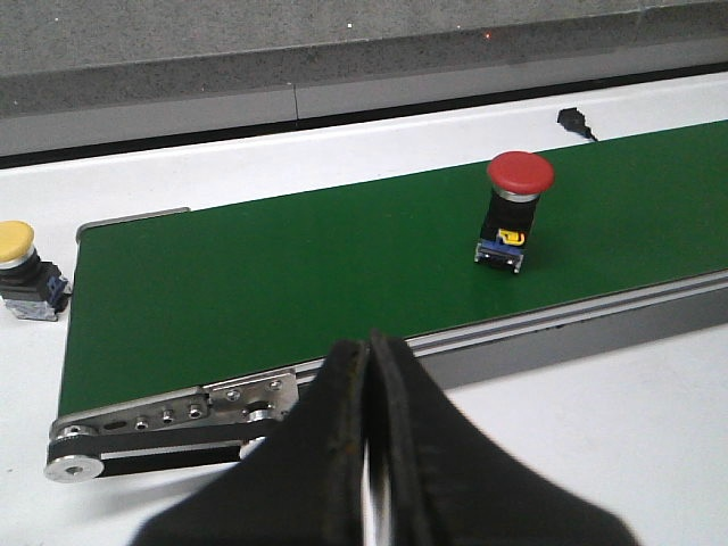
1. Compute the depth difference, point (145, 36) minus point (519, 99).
approximately -0.104 m
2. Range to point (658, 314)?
approximately 0.390 m
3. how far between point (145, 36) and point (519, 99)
approximately 0.408 m
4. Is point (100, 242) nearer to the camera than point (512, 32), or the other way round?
point (100, 242)
